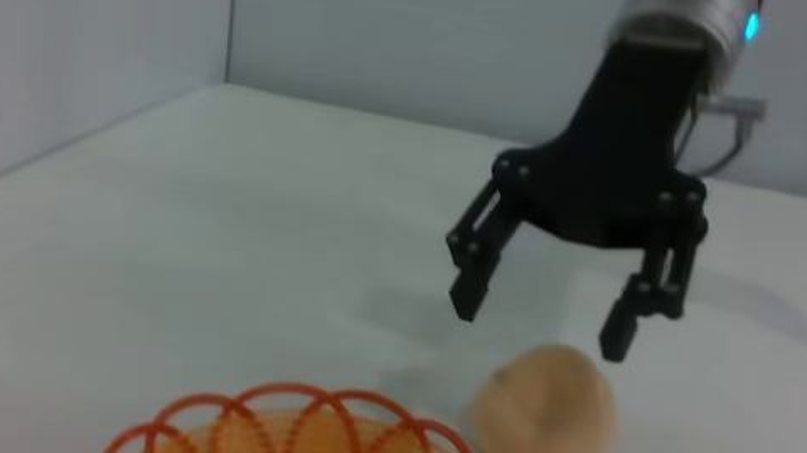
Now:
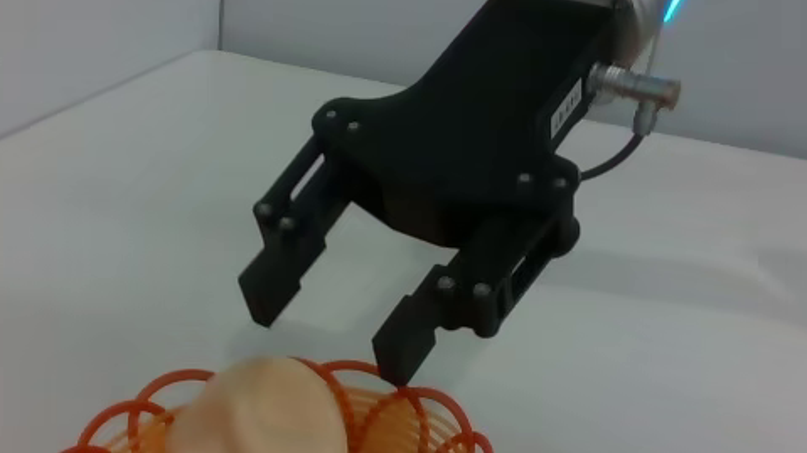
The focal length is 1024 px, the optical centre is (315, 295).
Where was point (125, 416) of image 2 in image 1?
[142, 438]
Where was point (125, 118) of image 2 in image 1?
[138, 150]
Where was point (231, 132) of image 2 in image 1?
[241, 165]
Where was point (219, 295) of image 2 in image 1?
[230, 325]
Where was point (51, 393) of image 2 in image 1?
[67, 418]
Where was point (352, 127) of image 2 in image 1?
moved
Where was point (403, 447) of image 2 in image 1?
out of view
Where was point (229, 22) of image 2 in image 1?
[240, 57]
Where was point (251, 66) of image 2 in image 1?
[261, 100]
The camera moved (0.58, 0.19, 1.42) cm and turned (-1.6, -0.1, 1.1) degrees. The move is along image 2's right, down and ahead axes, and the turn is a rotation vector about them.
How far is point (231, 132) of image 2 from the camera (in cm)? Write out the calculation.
Same point in image 1: (241, 165)
Lens distortion: small
Corrected for the turn = (241, 165) rotated by (1.6, 0.1, -1.1) degrees = (240, 137)
Disparity in x = 240 - 231 = 9 px, too small to triangulate
Depth ≈ 75.7 cm
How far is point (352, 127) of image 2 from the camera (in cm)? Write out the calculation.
Same point in image 1: it moved, so can't triangulate
Depth ≈ 33.7 cm
